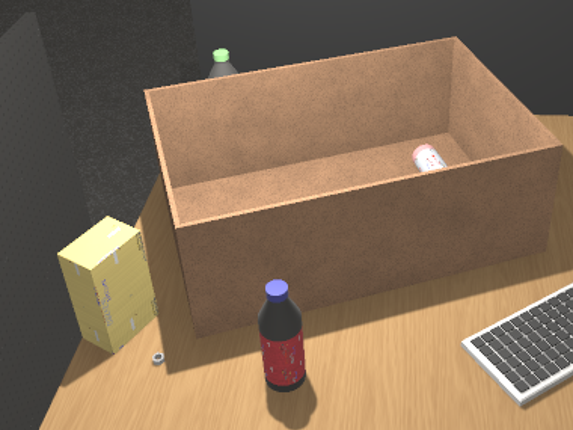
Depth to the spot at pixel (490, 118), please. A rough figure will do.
About 5 feet.
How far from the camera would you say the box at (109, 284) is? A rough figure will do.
It's roughly 4 feet from the lens.
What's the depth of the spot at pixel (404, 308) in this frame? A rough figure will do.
About 4 feet.
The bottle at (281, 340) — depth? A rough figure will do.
That's 4 feet.
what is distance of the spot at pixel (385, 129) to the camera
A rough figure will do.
Looks like 5 feet.
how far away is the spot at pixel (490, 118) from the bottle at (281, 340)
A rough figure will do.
Estimated: 2 feet.
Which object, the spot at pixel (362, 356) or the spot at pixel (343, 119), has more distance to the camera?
It's the spot at pixel (343, 119).
